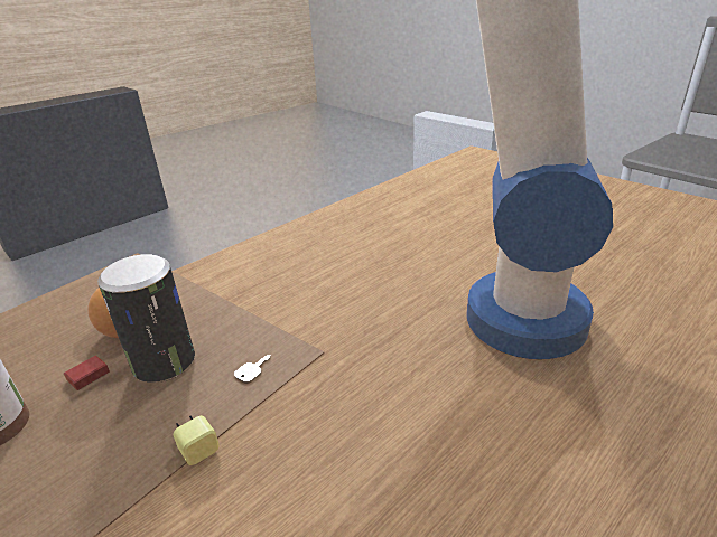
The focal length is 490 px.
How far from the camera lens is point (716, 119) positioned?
2.21 metres

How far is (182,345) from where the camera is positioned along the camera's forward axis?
0.51 meters

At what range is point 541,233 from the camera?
1.487ft

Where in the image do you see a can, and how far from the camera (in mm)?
[148, 317], 468 mm

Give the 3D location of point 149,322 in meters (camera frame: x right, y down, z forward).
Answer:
(-0.201, 0.052, 0.471)

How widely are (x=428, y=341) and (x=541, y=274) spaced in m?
0.14

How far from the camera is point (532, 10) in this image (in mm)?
378

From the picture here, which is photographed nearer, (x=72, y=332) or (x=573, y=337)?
(x=573, y=337)

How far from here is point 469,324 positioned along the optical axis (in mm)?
563

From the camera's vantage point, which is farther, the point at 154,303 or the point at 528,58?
the point at 154,303

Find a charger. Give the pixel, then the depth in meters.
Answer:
(196, 440), 0.413 meters

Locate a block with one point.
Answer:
(86, 373)

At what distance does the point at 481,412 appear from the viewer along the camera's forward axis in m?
0.46

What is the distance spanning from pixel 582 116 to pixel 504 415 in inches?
11.01

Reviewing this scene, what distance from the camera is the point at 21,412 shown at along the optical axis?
0.47 meters

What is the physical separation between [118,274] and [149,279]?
35 mm

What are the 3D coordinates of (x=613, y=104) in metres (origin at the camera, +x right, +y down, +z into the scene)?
(1.322, -0.851, 2.535)

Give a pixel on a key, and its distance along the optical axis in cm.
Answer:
(250, 370), 51.7 cm

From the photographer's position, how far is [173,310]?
48.7 centimetres

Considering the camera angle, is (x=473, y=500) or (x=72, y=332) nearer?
(x=473, y=500)

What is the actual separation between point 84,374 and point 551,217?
49.1 centimetres
